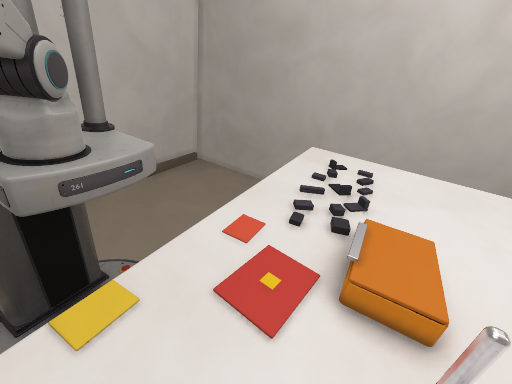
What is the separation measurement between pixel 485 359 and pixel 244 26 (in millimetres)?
2499

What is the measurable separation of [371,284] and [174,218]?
159.8cm

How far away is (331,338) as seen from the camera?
353 millimetres

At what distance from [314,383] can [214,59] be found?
2584 mm

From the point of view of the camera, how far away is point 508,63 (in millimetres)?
1433

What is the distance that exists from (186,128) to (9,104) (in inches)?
88.88

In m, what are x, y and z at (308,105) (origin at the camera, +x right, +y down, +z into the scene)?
(0.444, -0.731, 2.071)

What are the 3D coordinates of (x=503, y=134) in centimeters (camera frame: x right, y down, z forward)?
(156.5, -36.3, 154.9)

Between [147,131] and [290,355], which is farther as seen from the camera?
[147,131]

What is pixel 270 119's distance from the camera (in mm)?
2283

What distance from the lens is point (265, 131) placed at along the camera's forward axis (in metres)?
2.35

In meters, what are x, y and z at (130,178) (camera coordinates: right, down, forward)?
(-0.297, -0.032, 0.580)

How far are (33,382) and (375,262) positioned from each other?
48.4 centimetres

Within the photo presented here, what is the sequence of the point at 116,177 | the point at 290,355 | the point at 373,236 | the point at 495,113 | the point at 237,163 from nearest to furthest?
the point at 290,355 < the point at 373,236 < the point at 116,177 < the point at 495,113 < the point at 237,163

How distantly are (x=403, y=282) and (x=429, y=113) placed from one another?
1761 mm

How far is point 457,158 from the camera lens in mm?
1705

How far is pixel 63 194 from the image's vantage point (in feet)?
1.53

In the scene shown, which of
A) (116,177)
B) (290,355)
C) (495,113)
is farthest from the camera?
(495,113)

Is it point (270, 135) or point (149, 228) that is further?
point (270, 135)

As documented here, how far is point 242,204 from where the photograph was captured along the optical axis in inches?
25.84

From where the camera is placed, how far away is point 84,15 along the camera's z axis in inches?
22.49

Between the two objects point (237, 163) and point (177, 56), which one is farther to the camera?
point (237, 163)

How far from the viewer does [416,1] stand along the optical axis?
1.53 meters
